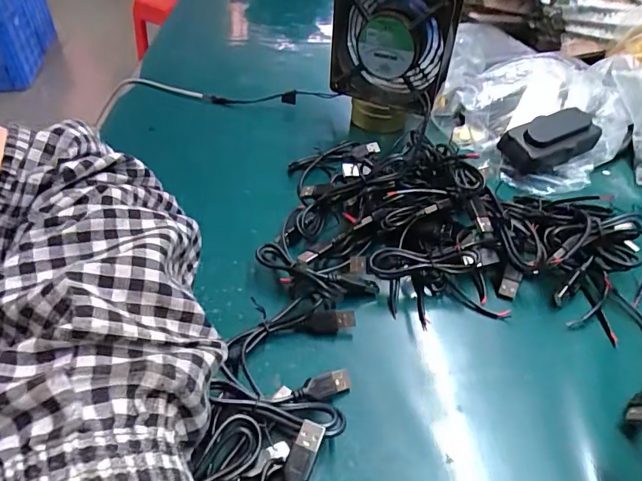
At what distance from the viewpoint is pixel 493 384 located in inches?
11.65

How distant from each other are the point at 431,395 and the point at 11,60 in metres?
2.756

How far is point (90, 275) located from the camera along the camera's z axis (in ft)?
0.678

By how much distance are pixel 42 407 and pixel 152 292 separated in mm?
66

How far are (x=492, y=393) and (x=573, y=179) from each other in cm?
26.9

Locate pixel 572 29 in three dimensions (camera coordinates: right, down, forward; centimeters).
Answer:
(34.0, -28.6, 63.7)

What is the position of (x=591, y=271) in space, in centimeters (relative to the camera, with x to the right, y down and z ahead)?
(20.6, 2.4, 35.8)

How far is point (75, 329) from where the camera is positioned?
18.2 centimetres

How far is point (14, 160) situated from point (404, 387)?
0.842 ft

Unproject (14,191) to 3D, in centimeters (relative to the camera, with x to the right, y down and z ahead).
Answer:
(-16.2, -2.6, 25.1)

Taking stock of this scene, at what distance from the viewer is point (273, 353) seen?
0.310 metres

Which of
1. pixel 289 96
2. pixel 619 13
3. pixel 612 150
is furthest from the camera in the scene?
pixel 619 13

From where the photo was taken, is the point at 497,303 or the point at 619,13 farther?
the point at 619,13

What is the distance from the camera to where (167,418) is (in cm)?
18.9

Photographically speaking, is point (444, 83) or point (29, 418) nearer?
point (29, 418)

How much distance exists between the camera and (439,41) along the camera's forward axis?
1.575ft

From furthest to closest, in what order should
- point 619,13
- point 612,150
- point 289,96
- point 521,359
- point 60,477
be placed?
point 619,13, point 289,96, point 612,150, point 521,359, point 60,477

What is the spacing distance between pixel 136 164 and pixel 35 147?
0.175 ft

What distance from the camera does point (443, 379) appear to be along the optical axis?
0.964ft

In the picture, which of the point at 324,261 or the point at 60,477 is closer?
the point at 60,477

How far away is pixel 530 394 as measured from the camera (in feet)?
0.965

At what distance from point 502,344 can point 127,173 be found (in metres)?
0.268

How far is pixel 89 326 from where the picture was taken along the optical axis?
184mm
